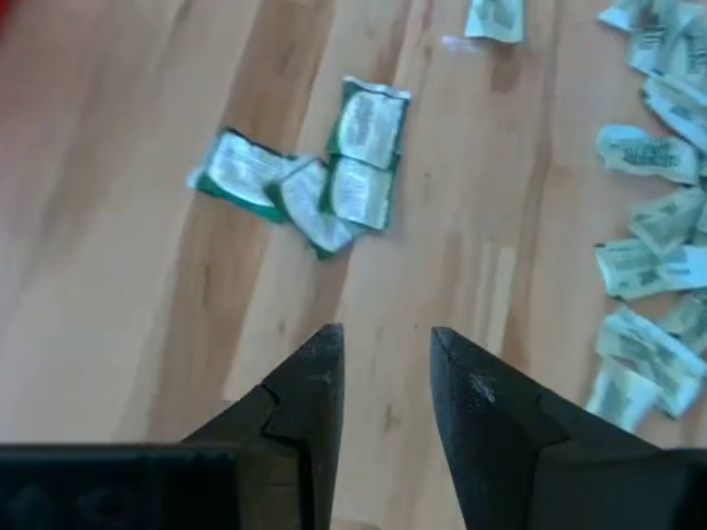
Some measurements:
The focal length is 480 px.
Q: Estimate the distance between the camera and point x=553, y=331. No need to be exact. Don't use digits.
A: Twenty-five centimetres
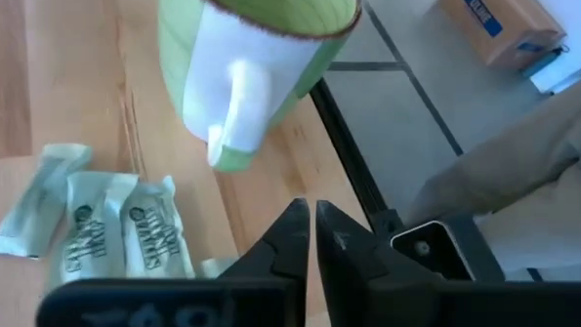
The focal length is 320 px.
Q: Estimate the distance between the camera and point x=325, y=142. No need to be exact. Don't use digits.
A: Twenty-four centimetres
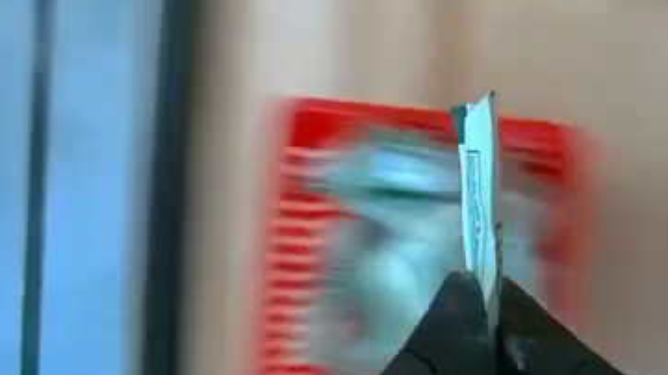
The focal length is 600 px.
Q: Estimate the distance between the camera and point x=19, y=65. No need to be exact. Don't use digits.
A: Thirty-nine centimetres
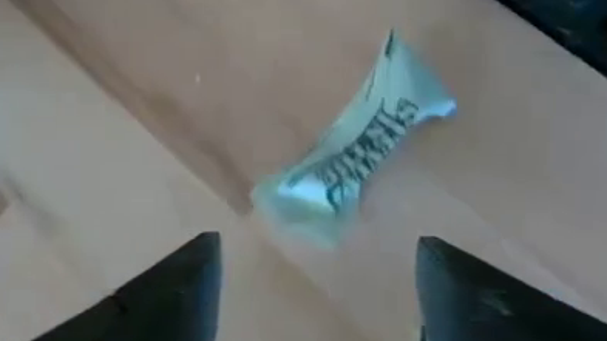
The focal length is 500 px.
Q: Estimate the distance between the camera and point x=116, y=128. No need to be exact. Don't use digits.
A: Fifteen centimetres
